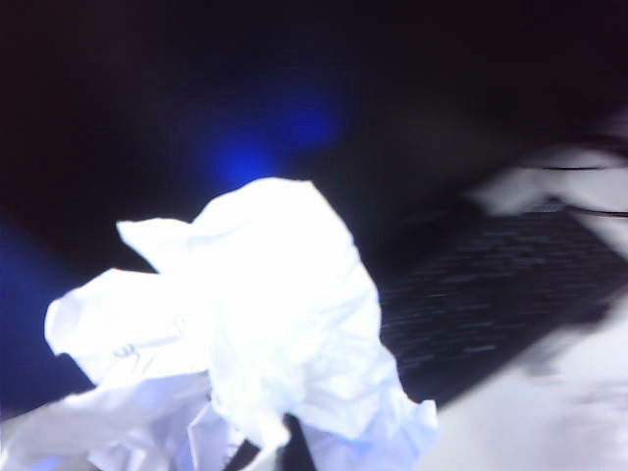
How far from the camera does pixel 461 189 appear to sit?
18.17 inches

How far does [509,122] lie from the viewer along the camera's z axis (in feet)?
1.402

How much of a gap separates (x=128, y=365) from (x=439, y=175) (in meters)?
0.366

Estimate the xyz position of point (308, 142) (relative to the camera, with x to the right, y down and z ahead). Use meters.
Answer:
(-0.011, -0.072, 0.342)

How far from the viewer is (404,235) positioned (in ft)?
1.779

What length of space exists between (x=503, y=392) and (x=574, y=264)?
165 millimetres

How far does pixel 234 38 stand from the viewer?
0.270m

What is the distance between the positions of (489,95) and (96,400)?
383 millimetres

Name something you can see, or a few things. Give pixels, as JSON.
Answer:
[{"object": "paper ball", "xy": [246, 333]}]

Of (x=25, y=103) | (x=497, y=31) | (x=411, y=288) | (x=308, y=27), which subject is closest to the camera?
(x=25, y=103)

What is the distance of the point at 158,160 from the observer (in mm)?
303

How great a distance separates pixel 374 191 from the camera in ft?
1.341

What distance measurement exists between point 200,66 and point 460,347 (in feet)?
1.243

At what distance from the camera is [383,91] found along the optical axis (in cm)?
34.2

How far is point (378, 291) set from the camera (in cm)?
54.2

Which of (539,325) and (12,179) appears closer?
(12,179)

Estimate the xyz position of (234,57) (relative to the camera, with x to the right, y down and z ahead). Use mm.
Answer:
(-55, -111, 278)

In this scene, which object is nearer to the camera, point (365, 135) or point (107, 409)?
point (107, 409)
